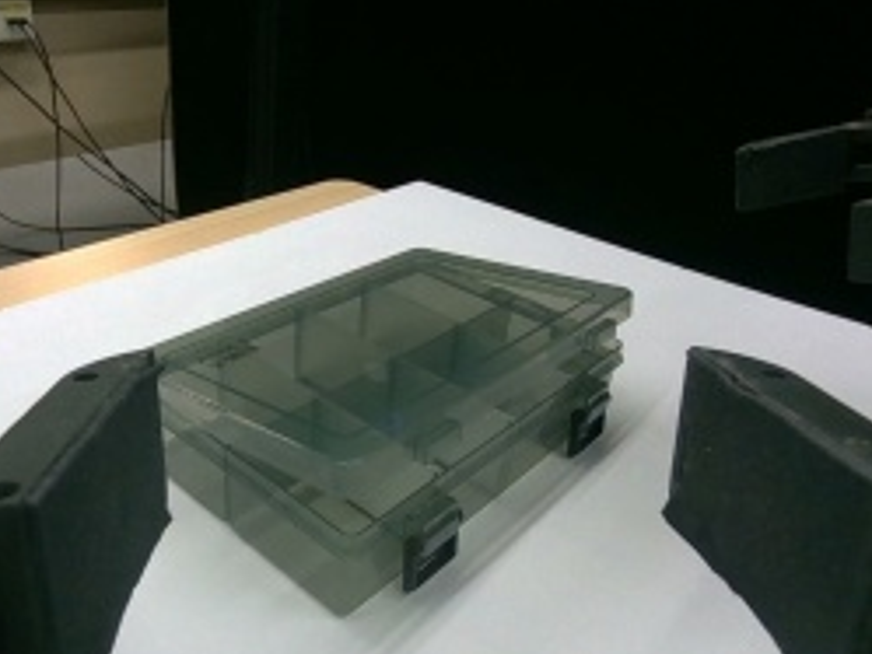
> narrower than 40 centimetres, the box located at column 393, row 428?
yes
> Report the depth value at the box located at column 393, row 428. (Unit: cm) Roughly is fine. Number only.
26
